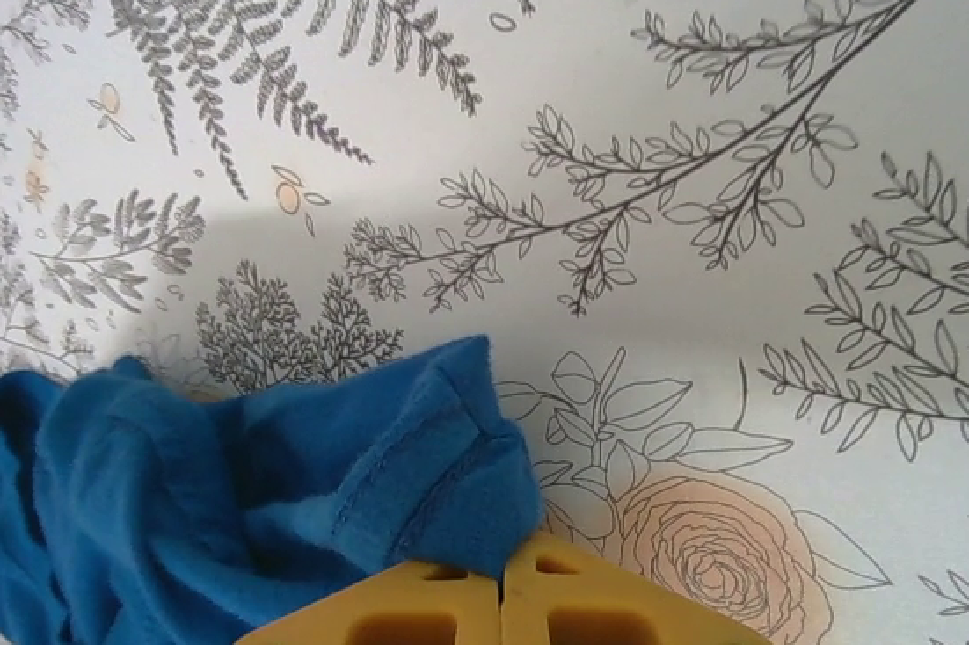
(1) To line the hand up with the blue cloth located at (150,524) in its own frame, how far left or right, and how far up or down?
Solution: left: 7.5 cm, down: 3.3 cm
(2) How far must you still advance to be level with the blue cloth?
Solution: 4.4 cm
